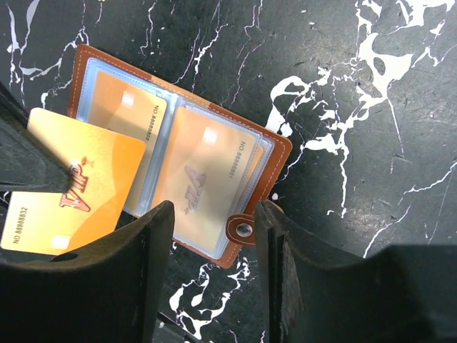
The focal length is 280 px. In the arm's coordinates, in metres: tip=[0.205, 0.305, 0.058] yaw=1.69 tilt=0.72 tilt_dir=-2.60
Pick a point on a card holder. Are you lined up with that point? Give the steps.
Card holder: pixel (213, 162)
Spot straight below the gripper: (232, 189)
Gap right in the picture ≈ -0.012 m
Gap up in the picture ≈ 0.017 m
Picture right, in the arm's axes = (cos(yaw), sin(yaw)) = (cos(1.69), sin(1.69)) = (-0.119, 0.993)
Picture up, in the arm's axes = (-sin(yaw), cos(yaw)) = (-0.993, -0.119)
Move = gap right · picture right + gap up · picture up = -0.012 · (-0.119, 0.993) + 0.017 · (-0.993, -0.119) = (-0.015, -0.014) m
New position = tip + move = (0.205, 0.305) + (-0.015, -0.014) = (0.190, 0.291) m
Length of the move = √((-0.015)² + (-0.014)²) = 0.021 m
Lined up (within 0.02 m)? 0.021 ≥ 0.02, so no
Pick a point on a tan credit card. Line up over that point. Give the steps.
Tan credit card: pixel (46, 223)
Spot straight below the gripper: (232, 189)
Gap right in the picture ≈ -0.087 m
Gap up in the picture ≈ -0.012 m
Picture right, in the arm's axes = (cos(yaw), sin(yaw)) = (cos(1.69), sin(1.69)) = (-0.119, 0.993)
Picture up, in the arm's axes = (-sin(yaw), cos(yaw)) = (-0.993, -0.119)
Move = gap right · picture right + gap up · picture up = -0.087 · (-0.119, 0.993) + (-0.012) · (-0.993, -0.119) = (0.022, -0.085) m
New position = tip + move = (0.205, 0.305) + (0.022, -0.085) = (0.227, 0.220) m
Length of the move = √(0.022² + (-0.085)²) = 0.088 m
Lined up before moving (within 0.02 m)? 0.088 ≥ 0.02, so no
